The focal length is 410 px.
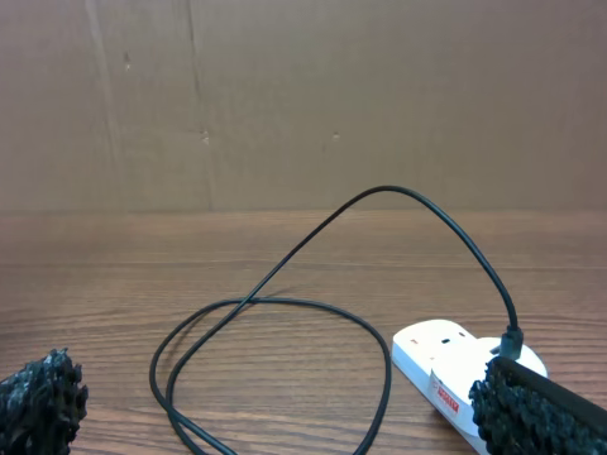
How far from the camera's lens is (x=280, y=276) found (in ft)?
1.54

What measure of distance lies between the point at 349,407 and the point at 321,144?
0.39 meters

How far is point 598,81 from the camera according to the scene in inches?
21.38

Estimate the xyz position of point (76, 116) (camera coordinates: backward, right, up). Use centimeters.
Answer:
(-59.3, -33.9, 16.5)

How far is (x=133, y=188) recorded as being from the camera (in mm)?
639

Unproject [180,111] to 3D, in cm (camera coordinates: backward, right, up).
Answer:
(-58.4, -17.9, 16.7)

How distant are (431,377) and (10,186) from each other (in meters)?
0.69

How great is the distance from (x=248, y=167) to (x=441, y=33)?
316 millimetres

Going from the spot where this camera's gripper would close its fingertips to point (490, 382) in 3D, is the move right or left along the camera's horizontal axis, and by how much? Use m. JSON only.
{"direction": "right", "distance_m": 0.046}

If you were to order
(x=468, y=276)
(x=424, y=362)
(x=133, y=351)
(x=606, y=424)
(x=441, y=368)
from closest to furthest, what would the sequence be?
1. (x=606, y=424)
2. (x=441, y=368)
3. (x=424, y=362)
4. (x=133, y=351)
5. (x=468, y=276)

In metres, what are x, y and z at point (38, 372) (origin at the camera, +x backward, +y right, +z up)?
(-0.078, -0.052, -0.028)

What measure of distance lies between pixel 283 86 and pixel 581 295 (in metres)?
0.43

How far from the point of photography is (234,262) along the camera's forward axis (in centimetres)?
50.1

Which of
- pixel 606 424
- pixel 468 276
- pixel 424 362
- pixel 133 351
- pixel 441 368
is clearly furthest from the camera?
pixel 468 276

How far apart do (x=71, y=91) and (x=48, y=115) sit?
5.6cm

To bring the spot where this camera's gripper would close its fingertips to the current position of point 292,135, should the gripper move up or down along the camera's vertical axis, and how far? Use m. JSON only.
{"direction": "up", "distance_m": 0.167}

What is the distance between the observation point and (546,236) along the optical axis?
536mm

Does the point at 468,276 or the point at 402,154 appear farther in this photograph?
the point at 402,154

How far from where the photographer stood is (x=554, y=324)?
1.261 feet

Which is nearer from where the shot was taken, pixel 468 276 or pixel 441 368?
pixel 441 368

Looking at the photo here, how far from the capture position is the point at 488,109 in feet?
1.85

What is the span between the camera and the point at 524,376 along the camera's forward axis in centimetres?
8.3

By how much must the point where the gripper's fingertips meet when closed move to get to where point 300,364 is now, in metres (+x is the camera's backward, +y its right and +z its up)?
(-0.252, 0.001, -0.081)

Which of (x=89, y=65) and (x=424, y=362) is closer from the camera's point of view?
(x=424, y=362)

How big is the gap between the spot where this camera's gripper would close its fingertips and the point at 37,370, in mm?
51

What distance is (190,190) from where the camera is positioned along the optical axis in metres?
0.64

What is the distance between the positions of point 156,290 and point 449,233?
1.239 ft
